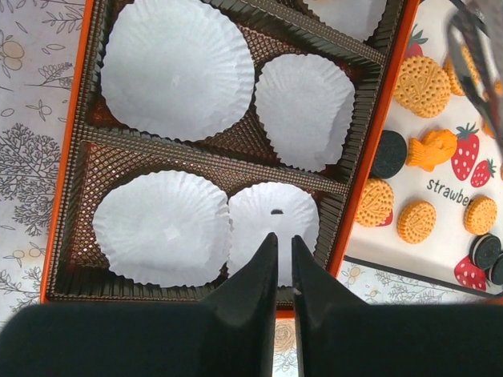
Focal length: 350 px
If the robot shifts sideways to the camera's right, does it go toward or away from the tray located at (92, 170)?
away from
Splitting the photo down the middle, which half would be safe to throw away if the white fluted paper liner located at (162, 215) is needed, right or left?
right
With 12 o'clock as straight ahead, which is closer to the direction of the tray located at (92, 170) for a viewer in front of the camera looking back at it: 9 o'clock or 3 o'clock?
3 o'clock
